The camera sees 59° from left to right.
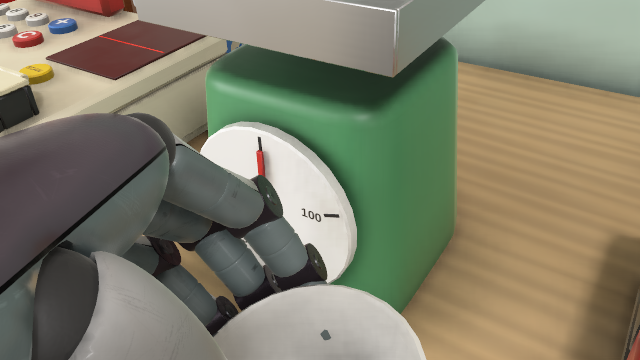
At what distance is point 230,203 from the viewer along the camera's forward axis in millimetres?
158

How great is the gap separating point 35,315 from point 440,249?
0.272 m

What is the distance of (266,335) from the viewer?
0.189 metres

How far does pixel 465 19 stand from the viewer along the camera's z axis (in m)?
0.540

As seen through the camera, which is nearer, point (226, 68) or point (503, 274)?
point (226, 68)

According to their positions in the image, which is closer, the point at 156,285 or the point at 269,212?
the point at 156,285

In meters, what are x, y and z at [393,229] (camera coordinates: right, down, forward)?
(0.034, 0.023, 0.260)

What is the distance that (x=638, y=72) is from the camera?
1.578 feet

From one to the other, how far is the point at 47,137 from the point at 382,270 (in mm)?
192

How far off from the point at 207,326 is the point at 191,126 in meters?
0.268

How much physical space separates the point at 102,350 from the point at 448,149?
24.4cm

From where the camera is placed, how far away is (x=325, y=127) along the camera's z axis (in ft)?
0.764

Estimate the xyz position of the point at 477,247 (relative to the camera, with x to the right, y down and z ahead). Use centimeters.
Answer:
(9.3, 4.0, 33.2)

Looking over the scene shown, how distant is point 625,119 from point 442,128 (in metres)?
0.248

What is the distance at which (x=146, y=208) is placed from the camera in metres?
0.107

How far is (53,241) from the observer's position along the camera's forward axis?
0.080 metres

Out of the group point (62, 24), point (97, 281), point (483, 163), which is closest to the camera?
point (97, 281)

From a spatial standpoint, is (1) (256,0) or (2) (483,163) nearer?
(1) (256,0)

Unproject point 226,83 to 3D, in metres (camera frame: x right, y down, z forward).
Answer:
(-0.043, -0.044, 0.256)

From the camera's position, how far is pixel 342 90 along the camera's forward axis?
0.239 metres

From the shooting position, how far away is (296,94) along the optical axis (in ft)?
0.785

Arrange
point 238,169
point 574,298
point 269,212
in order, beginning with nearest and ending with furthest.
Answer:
point 269,212 → point 238,169 → point 574,298

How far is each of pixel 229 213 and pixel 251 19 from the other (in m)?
0.085
